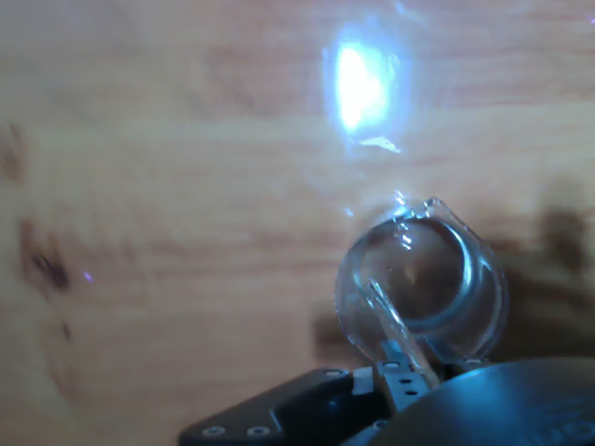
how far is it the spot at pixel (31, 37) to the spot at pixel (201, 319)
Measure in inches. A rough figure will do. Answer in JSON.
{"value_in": 9}
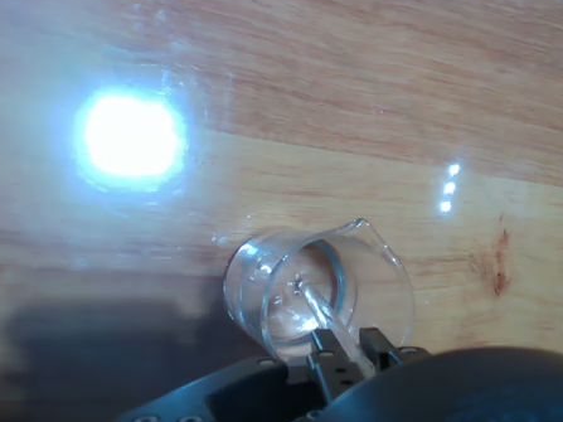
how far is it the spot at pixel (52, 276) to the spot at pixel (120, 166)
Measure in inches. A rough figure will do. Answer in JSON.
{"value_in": 3}
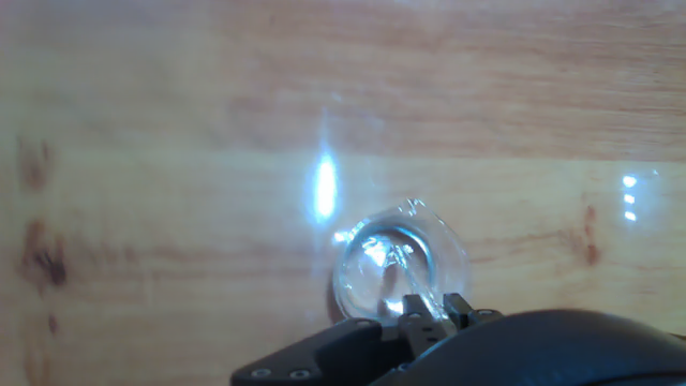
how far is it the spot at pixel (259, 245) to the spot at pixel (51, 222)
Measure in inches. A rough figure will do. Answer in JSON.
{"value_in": 7}
